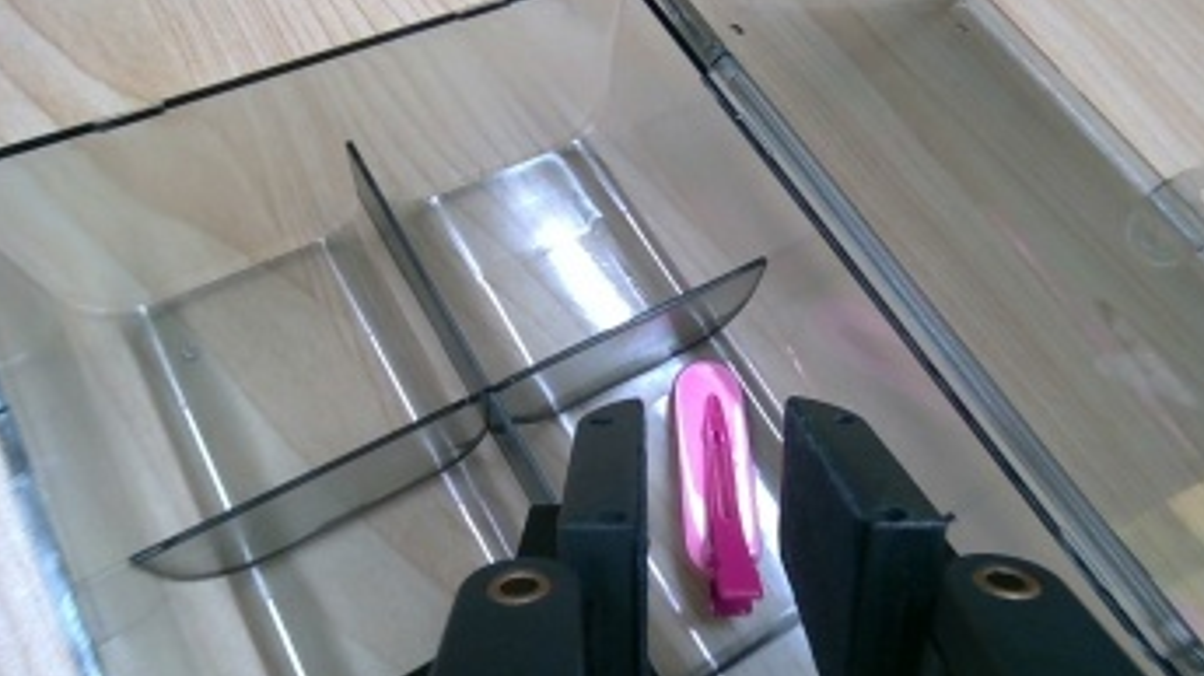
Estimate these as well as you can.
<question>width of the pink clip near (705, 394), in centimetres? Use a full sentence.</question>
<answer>Edge to edge, the pink clip near (705, 394) spans 1.3 centimeters.</answer>
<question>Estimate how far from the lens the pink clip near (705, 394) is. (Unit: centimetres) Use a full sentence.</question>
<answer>The camera sees the pink clip near (705, 394) at a depth of 15.6 centimeters.</answer>
